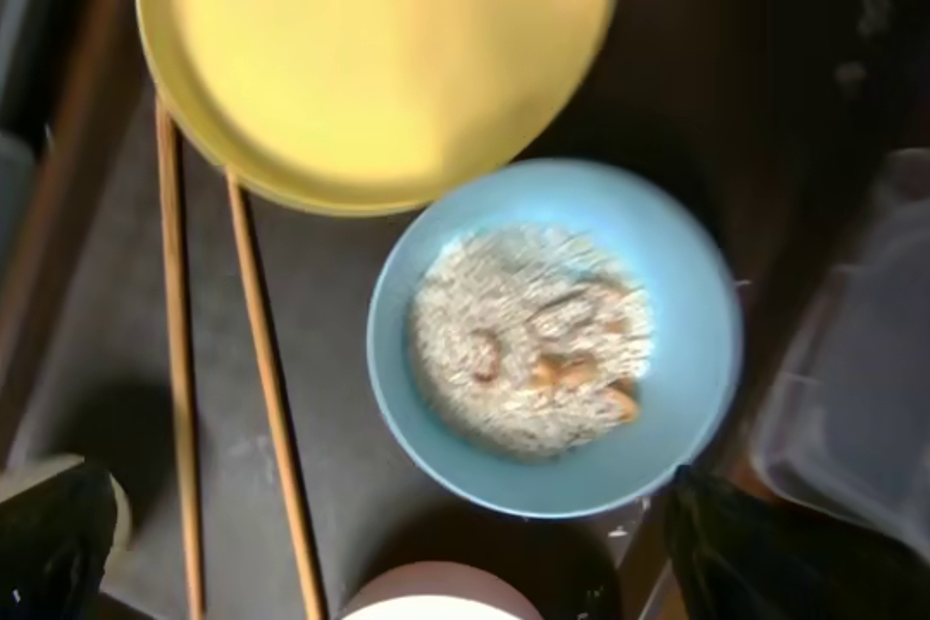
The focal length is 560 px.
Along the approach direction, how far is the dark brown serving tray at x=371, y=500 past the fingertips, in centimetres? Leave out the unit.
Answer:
11.6
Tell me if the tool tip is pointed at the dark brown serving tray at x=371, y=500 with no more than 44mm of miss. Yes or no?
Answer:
No
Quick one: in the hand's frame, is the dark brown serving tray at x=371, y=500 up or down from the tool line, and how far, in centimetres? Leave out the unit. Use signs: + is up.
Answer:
-10.8
